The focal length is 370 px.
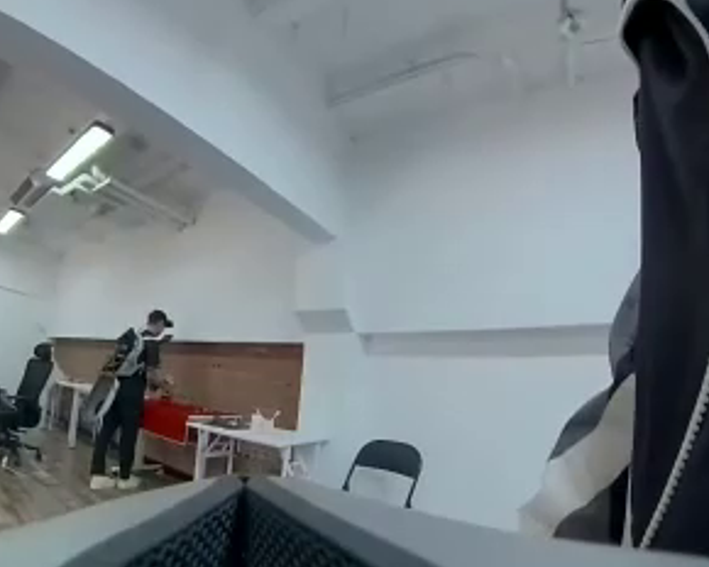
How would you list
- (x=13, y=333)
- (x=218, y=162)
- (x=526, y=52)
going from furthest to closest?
(x=13, y=333)
(x=526, y=52)
(x=218, y=162)

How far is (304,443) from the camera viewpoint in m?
2.115

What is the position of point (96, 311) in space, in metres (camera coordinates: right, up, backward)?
(-3.420, -0.363, -4.113)

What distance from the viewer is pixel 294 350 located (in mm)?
2872

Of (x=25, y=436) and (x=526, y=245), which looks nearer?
(x=526, y=245)

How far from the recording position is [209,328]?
10.719 ft

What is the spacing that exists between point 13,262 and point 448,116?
238.14 inches

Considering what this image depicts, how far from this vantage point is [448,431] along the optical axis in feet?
7.422

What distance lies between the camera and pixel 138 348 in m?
2.873

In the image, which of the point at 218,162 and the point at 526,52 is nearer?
the point at 218,162

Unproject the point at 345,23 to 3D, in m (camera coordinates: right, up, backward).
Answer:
(0.035, 1.685, -2.181)

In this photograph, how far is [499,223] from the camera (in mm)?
2365

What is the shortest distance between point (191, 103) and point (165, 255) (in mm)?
2798

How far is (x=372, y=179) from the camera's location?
278.9 cm

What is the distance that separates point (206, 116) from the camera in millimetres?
1524

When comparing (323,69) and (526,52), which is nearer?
(526,52)

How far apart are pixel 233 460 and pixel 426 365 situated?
1.791m

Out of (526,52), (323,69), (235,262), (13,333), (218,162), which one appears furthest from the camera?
(13,333)

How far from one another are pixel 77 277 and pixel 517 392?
18.757 ft

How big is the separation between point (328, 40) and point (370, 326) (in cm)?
195.9

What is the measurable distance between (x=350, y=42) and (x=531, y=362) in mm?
2321

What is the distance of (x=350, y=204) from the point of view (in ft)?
9.174

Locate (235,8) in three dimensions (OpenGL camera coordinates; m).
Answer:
(-0.578, 1.611, -1.790)
